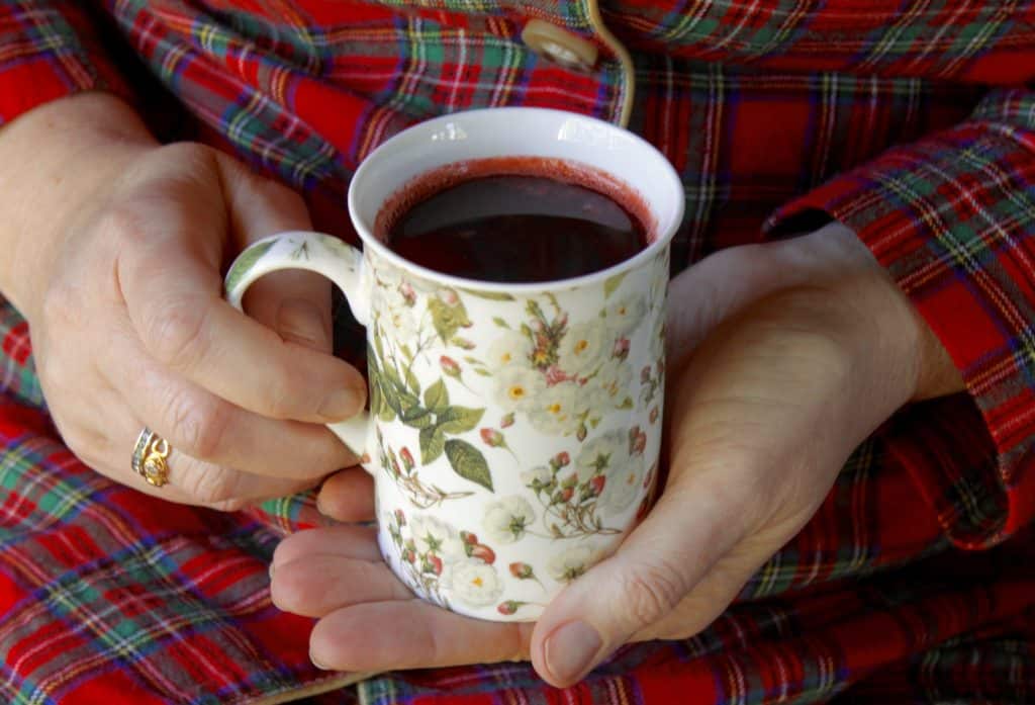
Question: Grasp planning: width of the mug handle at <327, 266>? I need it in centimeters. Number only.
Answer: 3.4

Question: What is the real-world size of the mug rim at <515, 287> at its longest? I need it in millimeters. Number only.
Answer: 78

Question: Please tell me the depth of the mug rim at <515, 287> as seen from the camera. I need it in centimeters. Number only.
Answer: 39.5

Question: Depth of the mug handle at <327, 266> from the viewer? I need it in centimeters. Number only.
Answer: 44.2

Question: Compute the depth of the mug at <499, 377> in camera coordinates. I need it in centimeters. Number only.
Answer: 41.1

